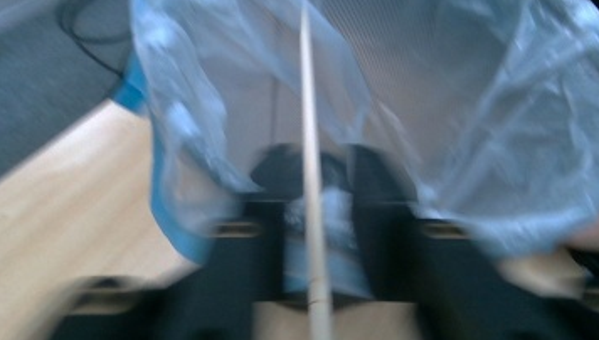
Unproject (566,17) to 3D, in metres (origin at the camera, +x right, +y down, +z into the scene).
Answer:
(0.150, -0.086, 0.208)

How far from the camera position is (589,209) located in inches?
5.40

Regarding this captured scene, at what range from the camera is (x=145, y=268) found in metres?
0.372

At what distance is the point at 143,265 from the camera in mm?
373

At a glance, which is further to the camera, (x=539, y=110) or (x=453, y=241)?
(x=539, y=110)

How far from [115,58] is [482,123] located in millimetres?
1371

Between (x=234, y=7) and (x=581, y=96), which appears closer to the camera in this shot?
(x=581, y=96)

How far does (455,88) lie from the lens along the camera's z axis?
0.950 ft

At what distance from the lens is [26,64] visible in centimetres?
125.7

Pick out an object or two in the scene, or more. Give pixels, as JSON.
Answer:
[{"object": "stick", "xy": [312, 182]}]

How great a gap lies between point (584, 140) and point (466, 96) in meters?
0.115

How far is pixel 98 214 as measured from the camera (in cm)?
39.6

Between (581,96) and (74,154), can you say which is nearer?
(581,96)

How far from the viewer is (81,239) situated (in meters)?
0.380

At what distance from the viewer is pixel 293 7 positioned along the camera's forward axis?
10.06 inches

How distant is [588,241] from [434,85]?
27.2 cm

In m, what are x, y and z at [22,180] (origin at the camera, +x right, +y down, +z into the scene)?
(-0.313, 0.012, 0.406)

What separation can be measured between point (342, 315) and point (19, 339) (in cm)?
30.7
